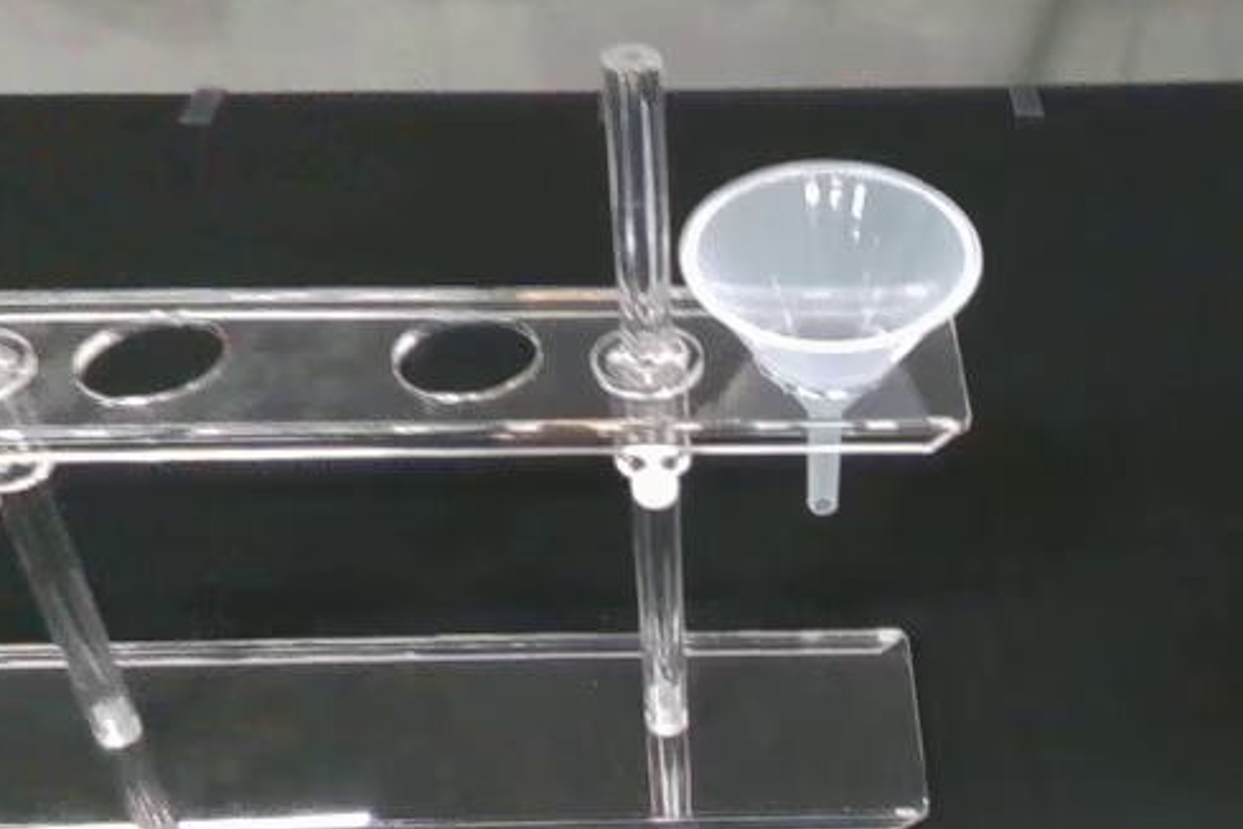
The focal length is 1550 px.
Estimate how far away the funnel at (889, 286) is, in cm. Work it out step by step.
True span ≈ 7.8 cm
Edge pixels: (755, 362), (977, 238)
Span in the image = √((977 - 755)² + (362 - 238)²) = 254 px
Distance = focal length × true span / span in the image = 1550 × 7.8 / 254 = 47.6 cm
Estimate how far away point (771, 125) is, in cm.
98.7
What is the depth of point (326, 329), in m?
0.498
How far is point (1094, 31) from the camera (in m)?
1.225
